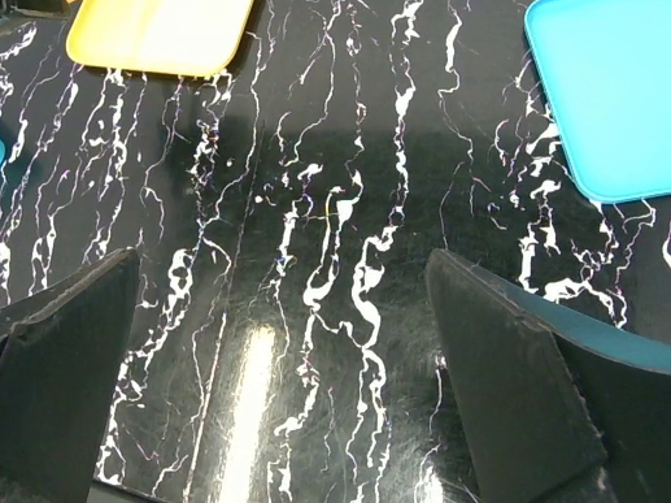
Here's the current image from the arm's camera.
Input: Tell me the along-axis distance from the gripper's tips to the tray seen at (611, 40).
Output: It's 276 millimeters.
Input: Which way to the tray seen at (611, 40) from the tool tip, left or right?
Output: Right, that's it.
